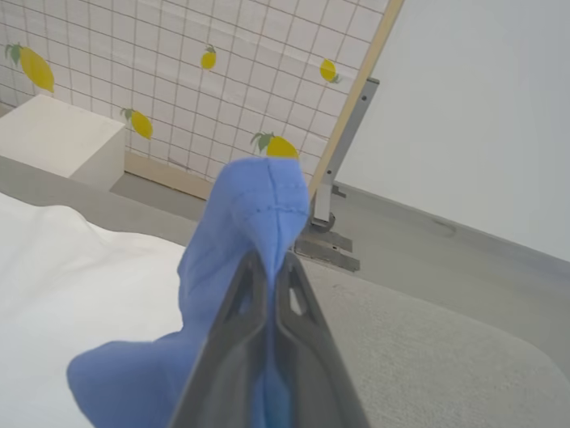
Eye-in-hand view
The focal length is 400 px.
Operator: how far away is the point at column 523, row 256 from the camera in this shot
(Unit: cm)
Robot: 124.9 centimeters
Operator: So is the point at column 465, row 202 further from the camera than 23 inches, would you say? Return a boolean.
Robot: true
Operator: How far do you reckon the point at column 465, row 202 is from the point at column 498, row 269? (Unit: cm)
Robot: 24.0 centimeters
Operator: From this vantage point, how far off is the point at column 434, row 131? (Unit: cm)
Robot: 98.7 centimeters
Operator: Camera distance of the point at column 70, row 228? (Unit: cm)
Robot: 37.7 centimeters
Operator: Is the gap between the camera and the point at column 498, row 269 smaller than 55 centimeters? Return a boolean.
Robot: false
